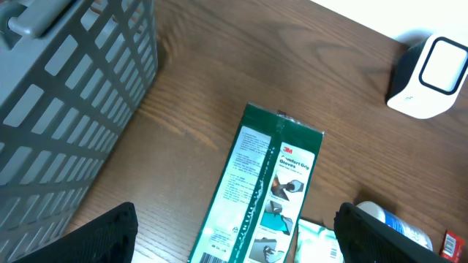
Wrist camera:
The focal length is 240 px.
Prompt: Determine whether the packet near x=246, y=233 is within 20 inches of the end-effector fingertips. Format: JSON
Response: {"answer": true}

